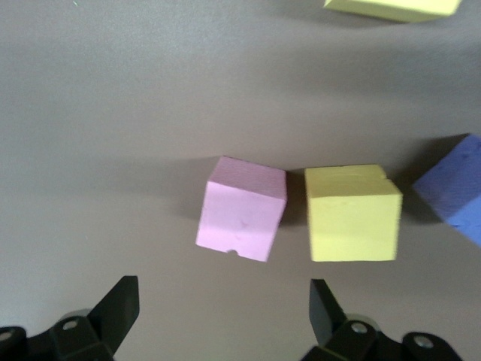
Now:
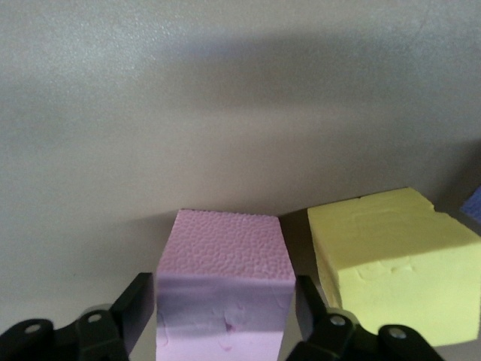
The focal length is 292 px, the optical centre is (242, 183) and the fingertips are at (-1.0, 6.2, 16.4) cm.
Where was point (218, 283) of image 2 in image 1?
[241, 195]
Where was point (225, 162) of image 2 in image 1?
[255, 129]
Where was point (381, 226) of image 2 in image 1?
[347, 182]
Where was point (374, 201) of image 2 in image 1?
[350, 169]
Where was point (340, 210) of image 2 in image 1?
[326, 171]
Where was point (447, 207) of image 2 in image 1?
[403, 183]
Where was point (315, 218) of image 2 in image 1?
[308, 173]
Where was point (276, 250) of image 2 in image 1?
[278, 186]
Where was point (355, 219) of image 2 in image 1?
[333, 176]
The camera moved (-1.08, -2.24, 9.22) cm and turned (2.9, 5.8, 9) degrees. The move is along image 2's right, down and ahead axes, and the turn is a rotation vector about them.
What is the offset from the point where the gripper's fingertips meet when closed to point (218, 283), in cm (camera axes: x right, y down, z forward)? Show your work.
Match in image 1: (241, 195)
Lens distortion: small
Without the rotation = (241, 195) rotated by (-2.9, -5.8, -9) degrees = (214, 212)
Disparity in y = 212 - 283 = -71 px
Pixels from centre = 212 - 183 = 29 px
Depth = (focal length * move down - pixels from centre * move ahead) / disparity = (292 * (-2.24) - 29 * 9.22) / (-71) = (-654.08 - 267.38) / (-71) = -921.46 / (-71) = 13.0 cm
Right of the camera = (x - centre x) * depth / focal length = (218 - 242) * 13.0 / 292 = -1.1 cm
Down from the camera = (y - centre y) * depth / focal length = (283 - 183) * 13.0 / 292 = 4.5 cm
From the fingertips = (right, down, depth) - fingertips = (-1.1, 4.5, 13.0) - (-1.0, 6.2, 16.4) = (-0.1, -1.7, -3.4) cm
Between the fingers? no
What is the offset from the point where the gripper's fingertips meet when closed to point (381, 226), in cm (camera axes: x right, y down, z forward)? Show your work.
Match in image 1: (347, 182)
Lens distortion: small
Without the rotation = (347, 182) rotated by (-2.9, -5.8, -9) degrees = (315, 183)
Disparity in x = 315 - 381 = -66 px
Pixels from centre = 315 - 242 = 73 px
Depth = (focal length * move right - pixels from centre * move ahead) / disparity = (292 * (-1.08) - 73 * 9.22) / (-66) = (-315.36 - 673.06) / (-66) = -988.42 / (-66) = 15.0 cm
Right of the camera = (x - centre x) * depth / focal length = (381 - 242) * 15.0 / 292 = 7.1 cm
Down from the camera = (y - centre y) * depth / focal length = (226 - 183) * 15.0 / 292 = 2.2 cm
From the fingertips = (right, down, depth) - fingertips = (7.1, 2.2, 15.0) - (-1.0, 6.2, 16.4) = (8.1, -4.0, -1.4) cm
Between the fingers? no
